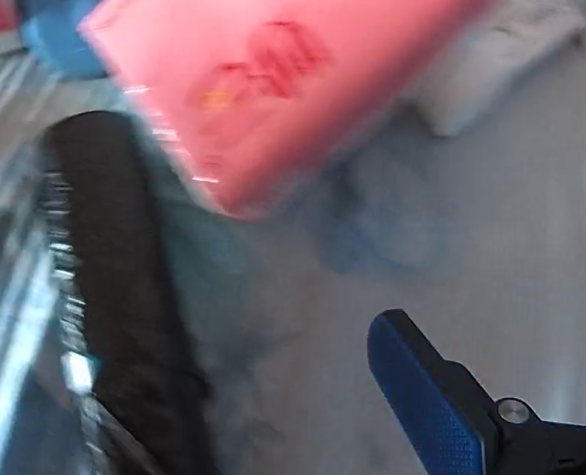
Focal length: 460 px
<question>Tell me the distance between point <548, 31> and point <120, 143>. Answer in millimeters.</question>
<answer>~212 mm</answer>
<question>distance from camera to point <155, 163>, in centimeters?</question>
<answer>~14.6 cm</answer>
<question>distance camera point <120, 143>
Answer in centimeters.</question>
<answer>~13.7 cm</answer>
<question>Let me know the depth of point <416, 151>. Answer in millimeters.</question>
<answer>~163 mm</answer>
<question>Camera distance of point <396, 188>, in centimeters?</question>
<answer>~15.7 cm</answer>
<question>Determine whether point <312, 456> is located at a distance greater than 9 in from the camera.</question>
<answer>nope</answer>
